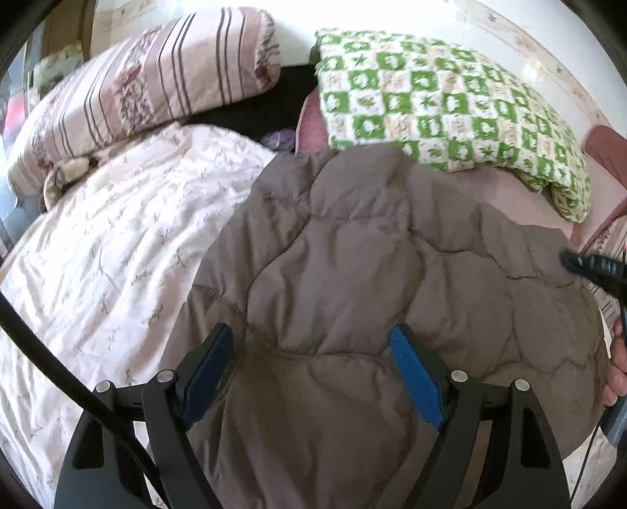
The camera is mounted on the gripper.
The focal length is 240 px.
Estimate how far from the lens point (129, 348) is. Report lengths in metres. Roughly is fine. 0.16 metres.
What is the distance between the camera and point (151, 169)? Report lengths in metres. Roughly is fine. 0.33 metres.
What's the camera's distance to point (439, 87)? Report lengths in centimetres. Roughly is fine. 26 centimetres.
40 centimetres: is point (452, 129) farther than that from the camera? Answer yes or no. No.
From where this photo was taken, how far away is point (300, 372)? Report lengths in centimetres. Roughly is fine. 12 centimetres.
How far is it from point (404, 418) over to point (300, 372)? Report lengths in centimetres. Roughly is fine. 6 centimetres.
